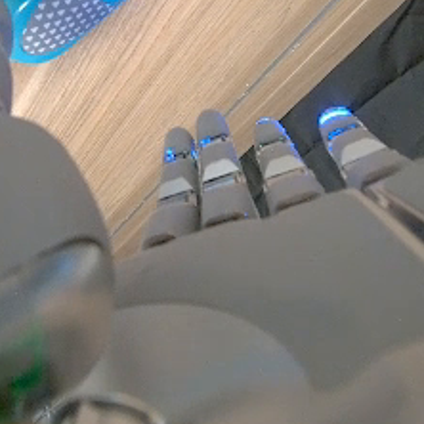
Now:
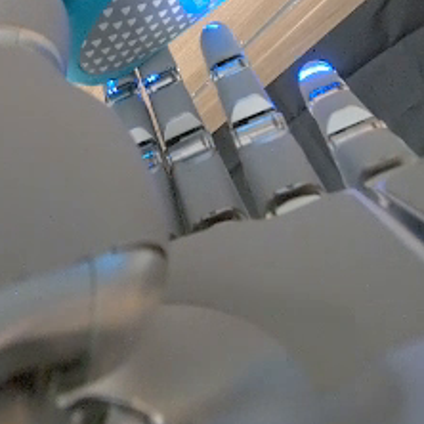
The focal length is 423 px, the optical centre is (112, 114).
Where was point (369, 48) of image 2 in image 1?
[378, 78]
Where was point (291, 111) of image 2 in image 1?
[306, 143]
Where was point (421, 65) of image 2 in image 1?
out of view
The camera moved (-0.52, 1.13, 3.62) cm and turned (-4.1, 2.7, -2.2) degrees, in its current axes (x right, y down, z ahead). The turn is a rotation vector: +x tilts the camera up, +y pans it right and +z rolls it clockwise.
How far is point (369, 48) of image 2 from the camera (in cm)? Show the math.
In image 1: (378, 78)
Lens distortion: small, but non-square pixels can throw off triangulation
Estimated depth ≈ 74.0 cm
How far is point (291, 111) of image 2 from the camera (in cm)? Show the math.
In image 1: (306, 143)
Lens distortion: small
With the camera's turn undone = (306, 143) rotated by (4.1, -2.7, 2.2) degrees = (281, 119)
Shift in x = 281 - 291 = -10 px
Pixels from centre = 281 - 112 = 169 px
Depth = (focal length × move right - pixels from centre × move ahead) / shift = (423 × (-0.52) - 169 × 3.62) / (-10) = (-219.96 - 611.78) / (-10) = -831.74 / (-10) = 83.2 cm
